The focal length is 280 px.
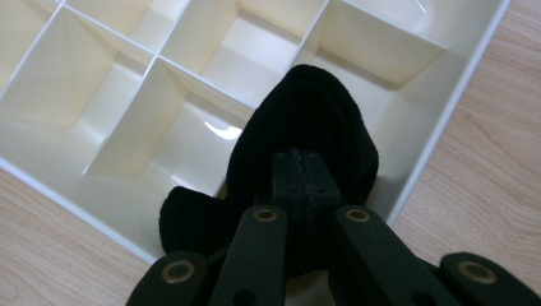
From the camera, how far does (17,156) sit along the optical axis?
106 millimetres

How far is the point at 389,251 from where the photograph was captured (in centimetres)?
5.8

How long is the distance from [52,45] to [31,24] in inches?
2.61

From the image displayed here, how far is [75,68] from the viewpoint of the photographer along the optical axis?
0.16 m

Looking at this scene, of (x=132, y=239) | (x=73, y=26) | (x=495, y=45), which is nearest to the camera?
(x=132, y=239)

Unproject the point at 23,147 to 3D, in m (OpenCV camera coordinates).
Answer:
(-0.106, -0.002, 0.118)

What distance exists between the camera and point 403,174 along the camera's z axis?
0.09 metres

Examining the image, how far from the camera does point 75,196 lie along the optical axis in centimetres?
9.9

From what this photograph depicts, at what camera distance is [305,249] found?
81 mm

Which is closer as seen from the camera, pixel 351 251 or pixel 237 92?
pixel 351 251

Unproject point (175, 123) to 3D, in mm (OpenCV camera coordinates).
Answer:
(-59, -18, 173)

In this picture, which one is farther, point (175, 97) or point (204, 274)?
point (175, 97)

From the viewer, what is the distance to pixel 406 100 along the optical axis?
14.6 centimetres

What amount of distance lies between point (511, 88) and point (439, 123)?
120 millimetres

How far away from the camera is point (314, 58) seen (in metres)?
0.17

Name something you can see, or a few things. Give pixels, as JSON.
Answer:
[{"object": "black cloth", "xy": [306, 120]}]

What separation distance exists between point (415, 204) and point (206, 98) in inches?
5.46
